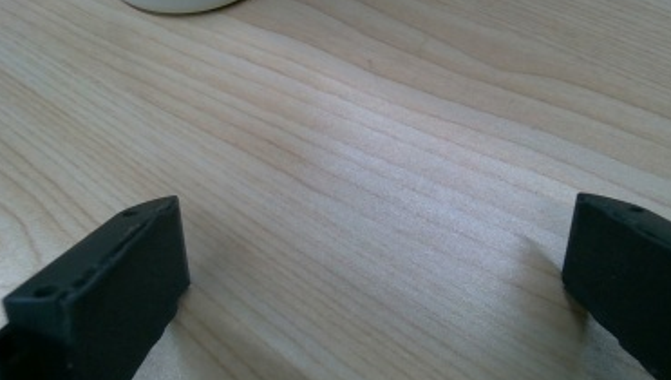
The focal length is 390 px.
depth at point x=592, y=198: 7.5 cm
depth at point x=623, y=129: 11.5 cm
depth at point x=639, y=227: 6.5 cm
